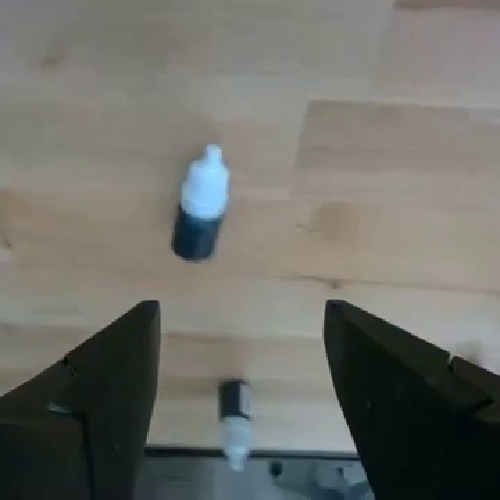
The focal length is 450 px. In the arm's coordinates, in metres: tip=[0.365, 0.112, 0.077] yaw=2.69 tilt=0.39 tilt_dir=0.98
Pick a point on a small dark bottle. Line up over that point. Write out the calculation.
Small dark bottle: pixel (203, 195)
Going straight down, the gripper lands at: (250, 146)
Error right in the image ≈ -0.017 m
Error up in the image ≈ -0.011 m
Image right, in the arm's axes = (cos(yaw), sin(yaw)) = (cos(2.69), sin(2.69)) = (-0.900, 0.436)
Image up, in the arm's axes = (-sin(yaw), cos(yaw)) = (-0.436, -0.900)
Move = error right × image right + error up × image up = -0.017 × (-0.900, 0.436) + (-0.011) × (-0.436, -0.900) = (0.020, 0.002) m
New position = tip + move = (0.365, 0.112) + (0.020, 0.002) = (0.385, 0.114) m
Distance to move = √(0.020² + 0.002²) = 0.02010 m
Lined up to begin with (within 0.02 m)? 0.02010 ≥ 0.02, so no
